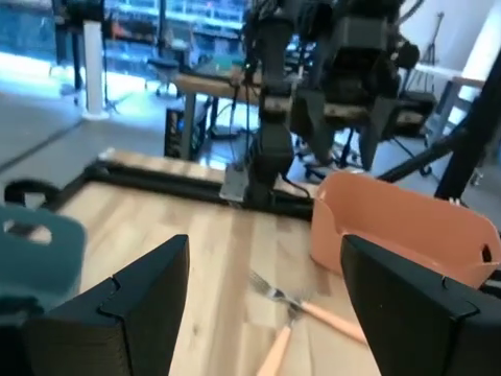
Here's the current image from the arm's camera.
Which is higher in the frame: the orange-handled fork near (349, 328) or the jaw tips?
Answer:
The jaw tips are higher in the frame.
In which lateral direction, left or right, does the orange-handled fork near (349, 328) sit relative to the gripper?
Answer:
Pretty sure it's right.
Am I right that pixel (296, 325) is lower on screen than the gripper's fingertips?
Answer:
Yes.
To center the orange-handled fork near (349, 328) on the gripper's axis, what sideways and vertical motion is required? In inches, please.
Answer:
It's 5.6in right and 10.7in down.
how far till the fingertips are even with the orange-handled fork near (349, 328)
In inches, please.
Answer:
10.5in ahead.
